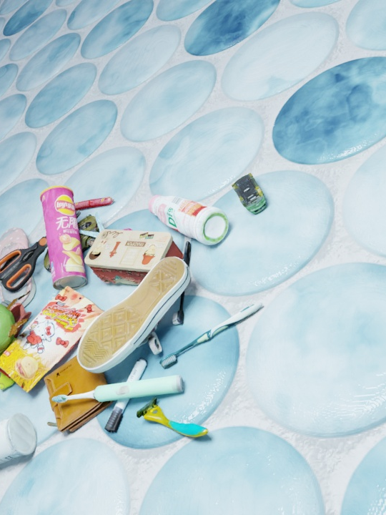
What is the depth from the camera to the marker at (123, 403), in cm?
105.7
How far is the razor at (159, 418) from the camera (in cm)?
96.2
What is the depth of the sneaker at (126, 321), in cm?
109.1
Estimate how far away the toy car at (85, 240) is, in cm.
139.8
